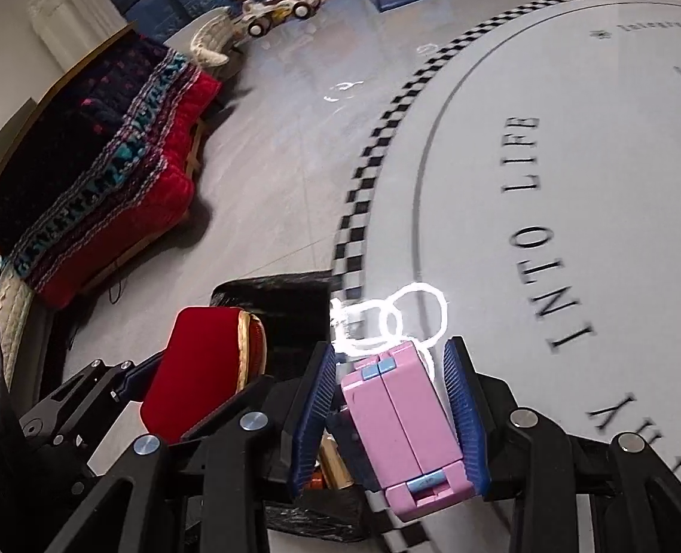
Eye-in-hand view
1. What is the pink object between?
The gripper's two blue-padded fingers
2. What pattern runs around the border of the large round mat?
A black and white check
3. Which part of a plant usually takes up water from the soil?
The roots
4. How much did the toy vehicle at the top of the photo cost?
The photo can't show what it cost, so I can't tell.
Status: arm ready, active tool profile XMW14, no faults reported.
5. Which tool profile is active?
XMW14
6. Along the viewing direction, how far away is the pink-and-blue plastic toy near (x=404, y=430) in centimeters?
9.5
